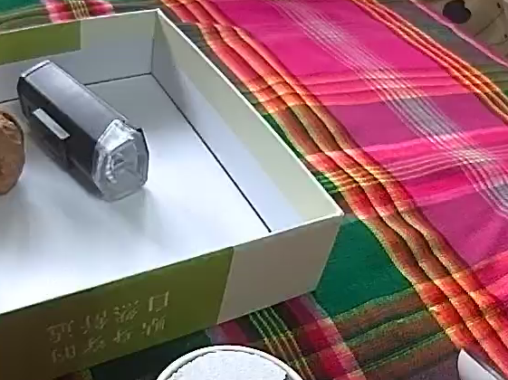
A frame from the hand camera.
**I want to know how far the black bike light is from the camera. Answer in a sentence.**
Its depth is about 18.5 centimetres.

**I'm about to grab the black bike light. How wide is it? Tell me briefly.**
Approximately 2.7 centimetres.

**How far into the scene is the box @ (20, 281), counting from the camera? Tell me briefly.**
Somewhere near 16.9 centimetres.

